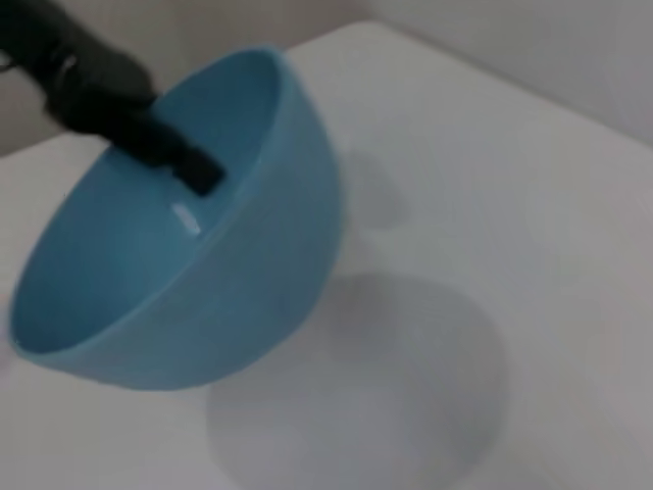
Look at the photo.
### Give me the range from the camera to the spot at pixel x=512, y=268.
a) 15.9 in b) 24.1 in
a

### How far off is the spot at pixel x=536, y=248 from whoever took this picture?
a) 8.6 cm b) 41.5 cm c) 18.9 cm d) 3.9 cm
b

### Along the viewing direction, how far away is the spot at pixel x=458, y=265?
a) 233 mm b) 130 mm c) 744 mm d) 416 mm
d

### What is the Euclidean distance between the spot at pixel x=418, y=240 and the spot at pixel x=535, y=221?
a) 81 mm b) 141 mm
a

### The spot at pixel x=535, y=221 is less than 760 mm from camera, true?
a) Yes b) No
a

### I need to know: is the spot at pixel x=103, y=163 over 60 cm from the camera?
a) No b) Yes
a

